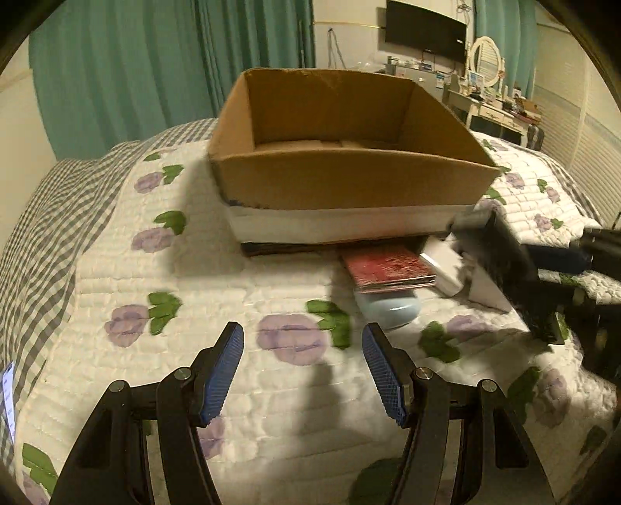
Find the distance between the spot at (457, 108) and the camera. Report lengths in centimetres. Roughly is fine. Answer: That's 132 centimetres.
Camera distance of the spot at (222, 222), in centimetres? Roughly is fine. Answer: 23 centimetres or so.
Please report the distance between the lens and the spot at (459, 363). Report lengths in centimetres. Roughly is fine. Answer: It's 14 centimetres away.
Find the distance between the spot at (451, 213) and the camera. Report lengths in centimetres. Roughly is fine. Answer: Roughly 18 centimetres from the viewpoint.
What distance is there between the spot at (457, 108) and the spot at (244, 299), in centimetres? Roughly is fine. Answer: The distance is about 217 centimetres.
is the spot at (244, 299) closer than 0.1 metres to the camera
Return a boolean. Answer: False
